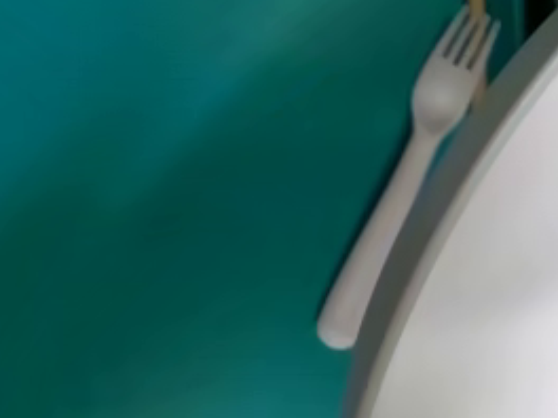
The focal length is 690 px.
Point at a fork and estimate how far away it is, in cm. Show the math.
Position in the image: (453, 68)
Endpoints: (323, 343), (478, 17)
Apparent size = √((478 − 323)² + (343 − 17)²) = 361 px
Physical size ≈ 16.1 cm
Distance = focal length × physical size ÷ apparent size = 690 × 16.1 ÷ 361 = 30.8 cm
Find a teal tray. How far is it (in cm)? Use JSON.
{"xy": [68, 47], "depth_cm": 27.0}
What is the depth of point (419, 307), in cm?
8.6
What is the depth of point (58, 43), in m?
0.269
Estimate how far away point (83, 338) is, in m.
0.293
